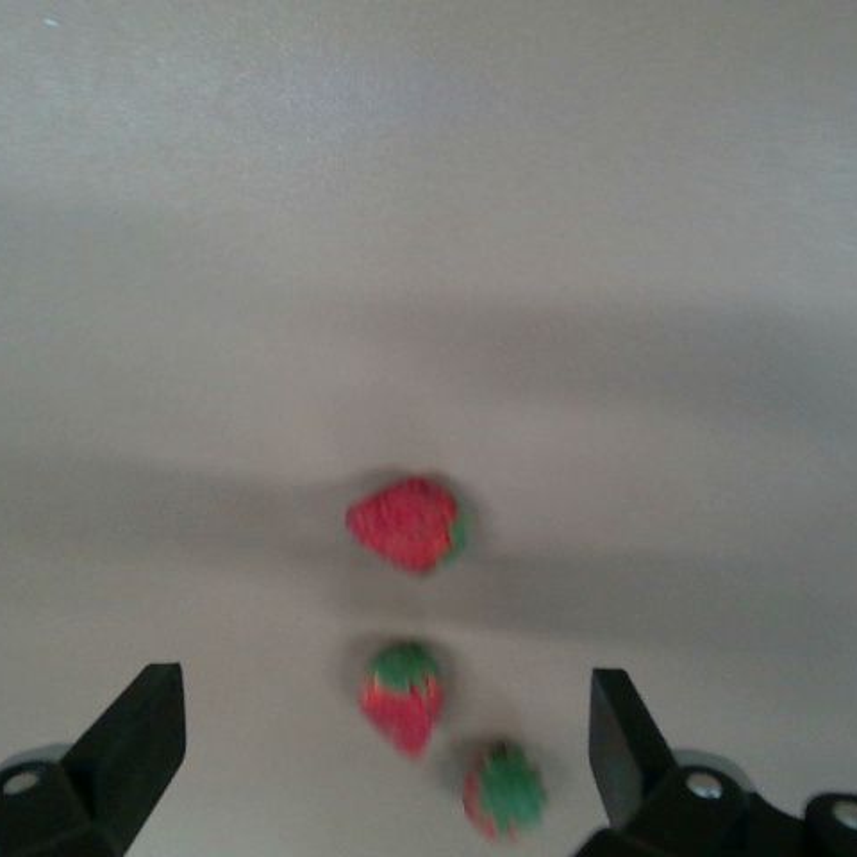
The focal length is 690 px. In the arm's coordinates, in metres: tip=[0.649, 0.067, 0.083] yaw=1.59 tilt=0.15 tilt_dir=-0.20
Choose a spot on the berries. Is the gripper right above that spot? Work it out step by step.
Berries: pixel (404, 691)
Where the gripper would land: (411, 562)
Offset right in the image: about -0.003 m
Offset up in the image: about -0.050 m
Image right, in the arm's axes = (cos(yaw), sin(yaw)) = (cos(1.59), sin(1.59)) = (-0.019, 1.000)
Image up, in the arm's axes = (-sin(yaw), cos(yaw)) = (-1.000, -0.019)
Move = offset right * image right + offset up * image up = -0.003 * (-0.019, 1.000) + (-0.050) * (-1.000, -0.019) = (0.050, -0.002) m
New position = tip + move = (0.649, 0.067) + (0.050, -0.002) = (0.699, 0.065) m
Distance to move = sqrt(0.050^2 + (-0.002)^2) = 0.050 m
Lined up (within 0.02 m)? 0.050 >= 0.02, so no
